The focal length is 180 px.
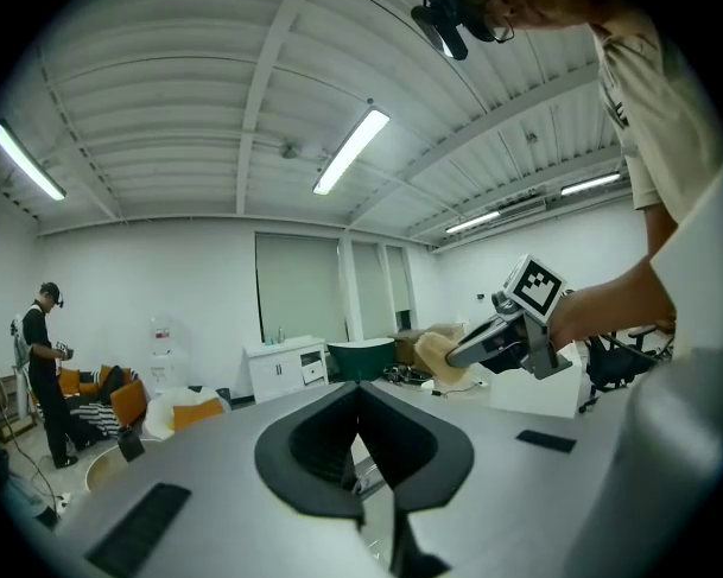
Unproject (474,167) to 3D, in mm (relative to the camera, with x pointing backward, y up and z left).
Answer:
(-2122, 1794, -1674)

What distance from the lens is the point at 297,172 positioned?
191.7 cm

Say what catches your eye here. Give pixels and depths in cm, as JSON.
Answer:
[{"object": "scrubber", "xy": [439, 353], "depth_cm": 26.0}]

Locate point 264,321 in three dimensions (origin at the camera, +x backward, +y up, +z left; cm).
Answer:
(-243.7, -47.7, 144.8)

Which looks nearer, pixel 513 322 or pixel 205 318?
pixel 513 322

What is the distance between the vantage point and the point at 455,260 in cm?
487.1

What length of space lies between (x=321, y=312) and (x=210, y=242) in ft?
6.792

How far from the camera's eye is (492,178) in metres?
2.349

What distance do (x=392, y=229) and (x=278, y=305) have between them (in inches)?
114.46

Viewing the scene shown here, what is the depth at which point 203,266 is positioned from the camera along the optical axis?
1980 mm

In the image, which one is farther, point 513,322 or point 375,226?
point 375,226

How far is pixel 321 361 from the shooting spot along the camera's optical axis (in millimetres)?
2270

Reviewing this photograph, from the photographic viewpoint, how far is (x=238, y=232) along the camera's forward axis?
7.669 feet

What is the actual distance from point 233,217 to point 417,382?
11.982ft

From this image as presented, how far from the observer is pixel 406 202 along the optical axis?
299.7 cm

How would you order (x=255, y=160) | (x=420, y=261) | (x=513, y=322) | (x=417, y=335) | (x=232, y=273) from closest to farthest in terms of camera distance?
(x=513, y=322), (x=255, y=160), (x=232, y=273), (x=417, y=335), (x=420, y=261)

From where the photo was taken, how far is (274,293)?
2.610 metres

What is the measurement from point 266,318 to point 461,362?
2748mm
